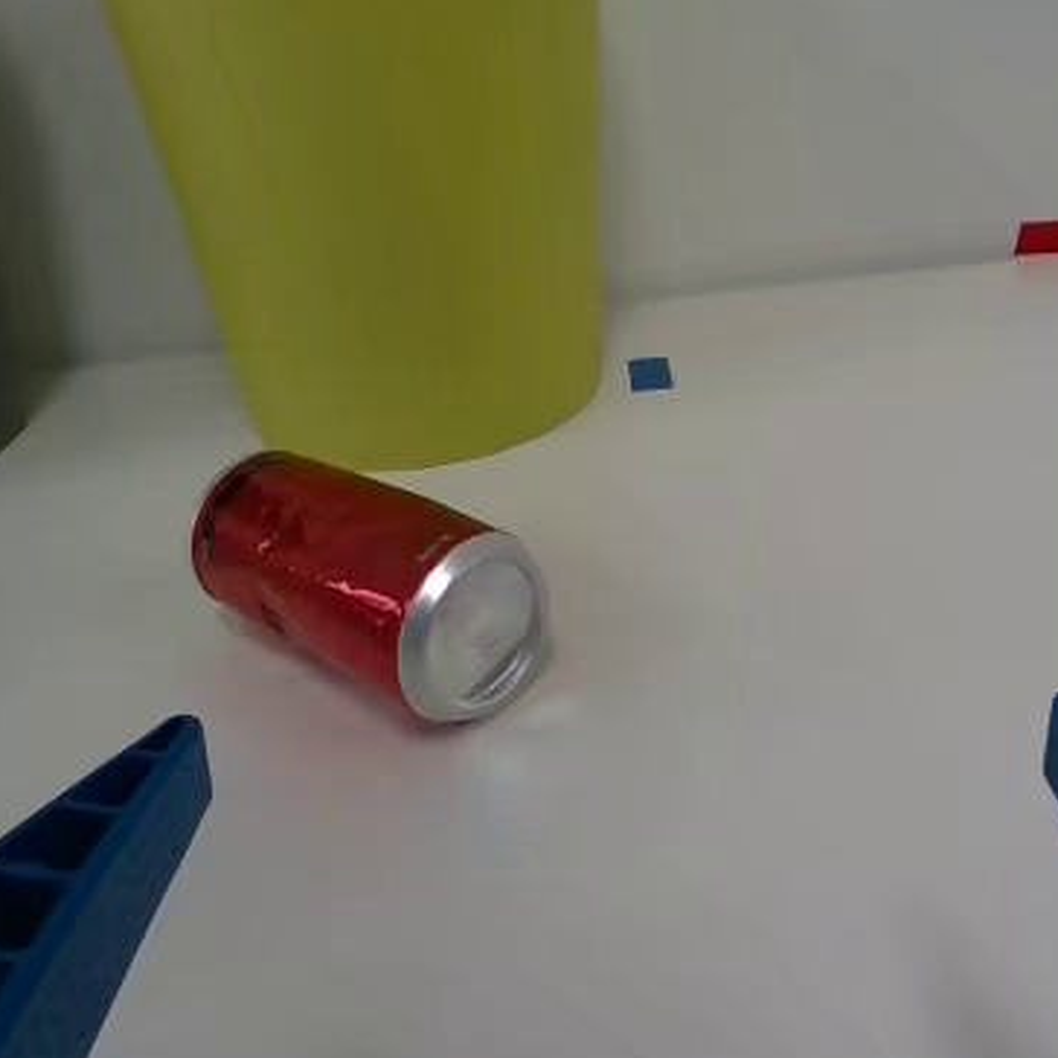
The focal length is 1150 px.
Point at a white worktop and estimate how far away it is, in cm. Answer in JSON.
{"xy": [806, 870], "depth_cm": 25.2}
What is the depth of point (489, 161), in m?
0.412
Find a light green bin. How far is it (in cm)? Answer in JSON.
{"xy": [358, 132], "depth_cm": 39.1}
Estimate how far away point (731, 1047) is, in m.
0.215
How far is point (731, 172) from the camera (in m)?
0.599
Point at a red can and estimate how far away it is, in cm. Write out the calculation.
Pixel: (376, 585)
Edge pixels: (327, 670), (415, 496)
Apparent size = sqrt((415 - 327)**2 + (670 - 496)**2) = 195 px
Actual size ~ 5.3 cm
Depth = focal length * actual size / apparent size = 1150 * 5.3 / 195 = 31.3 cm
